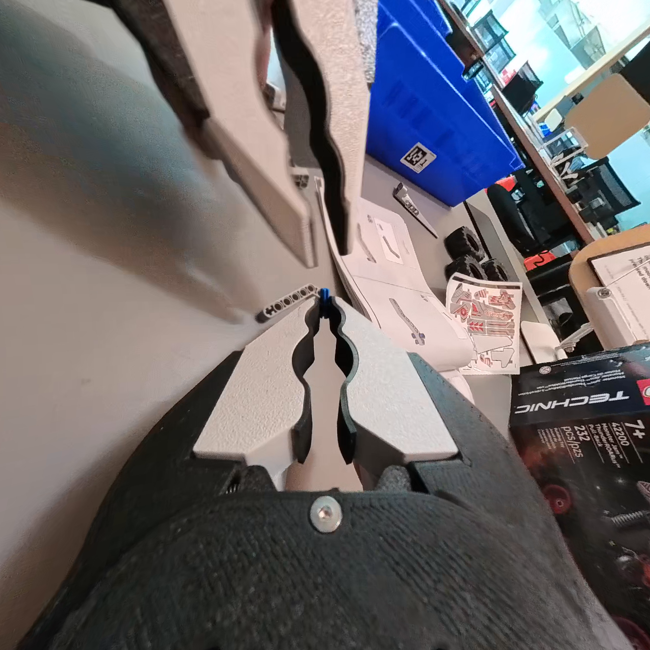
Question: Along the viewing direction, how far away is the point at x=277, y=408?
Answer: 7.5 centimetres.

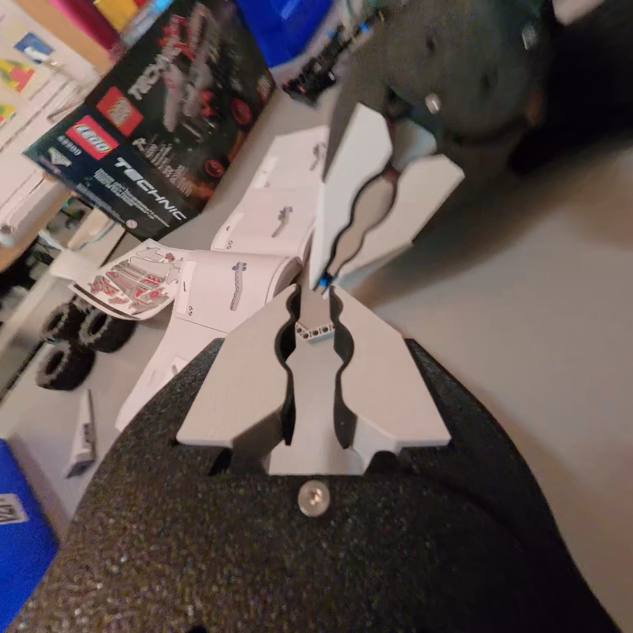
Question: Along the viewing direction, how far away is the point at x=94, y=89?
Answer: 24.3 centimetres.

